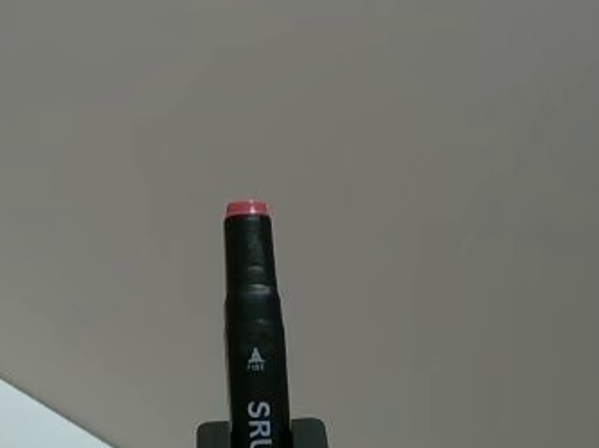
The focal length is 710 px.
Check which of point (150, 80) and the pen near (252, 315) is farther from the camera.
point (150, 80)
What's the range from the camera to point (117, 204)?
514 mm
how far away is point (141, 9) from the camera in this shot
479 mm
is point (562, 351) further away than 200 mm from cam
yes
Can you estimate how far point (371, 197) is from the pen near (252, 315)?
292 mm
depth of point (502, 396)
432 mm
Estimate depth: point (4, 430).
494 mm
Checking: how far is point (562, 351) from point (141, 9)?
347 mm
